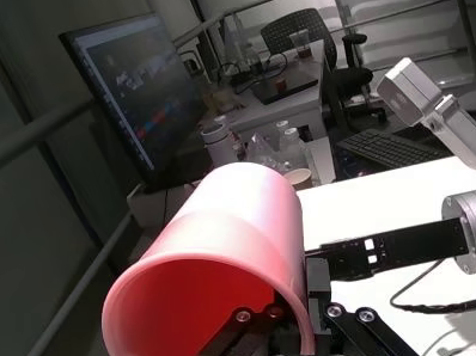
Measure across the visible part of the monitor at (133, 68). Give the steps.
Actual size ≈ 36.6 cm
Edge pixels: (107, 24), (180, 147)
Size in pixels = √((180 - 107)² + (147 - 24)²) = 143 px
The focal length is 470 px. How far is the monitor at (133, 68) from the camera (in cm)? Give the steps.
Distance from the camera = focal length · actual size / size in pixels = 470 · 36.6 / 143 = 120.3 cm
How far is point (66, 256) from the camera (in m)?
1.325
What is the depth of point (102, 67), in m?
1.039
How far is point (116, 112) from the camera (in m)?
1.020
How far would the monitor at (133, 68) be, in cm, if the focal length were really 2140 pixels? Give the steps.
Distance from the camera = focal length · actual size / size in pixels = 2140 · 36.6 / 143 = 547.7 cm
